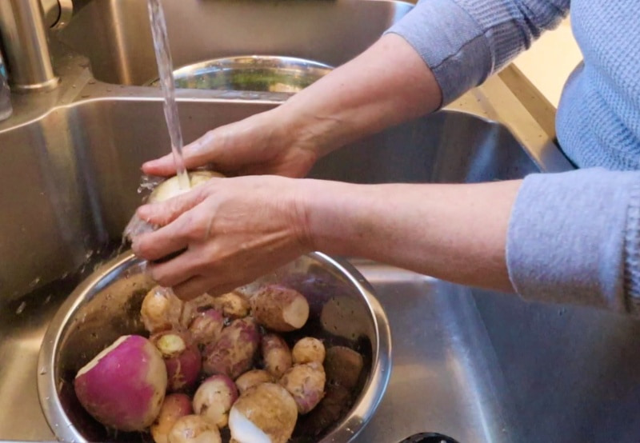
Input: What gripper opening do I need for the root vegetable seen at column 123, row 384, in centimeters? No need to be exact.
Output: 8
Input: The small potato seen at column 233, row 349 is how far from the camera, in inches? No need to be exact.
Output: 33
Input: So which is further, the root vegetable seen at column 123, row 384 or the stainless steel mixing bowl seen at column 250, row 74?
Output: stainless steel mixing bowl
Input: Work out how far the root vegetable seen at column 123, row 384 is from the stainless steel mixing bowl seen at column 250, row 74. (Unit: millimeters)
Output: 539
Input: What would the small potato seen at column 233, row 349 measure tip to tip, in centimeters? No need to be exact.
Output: 6
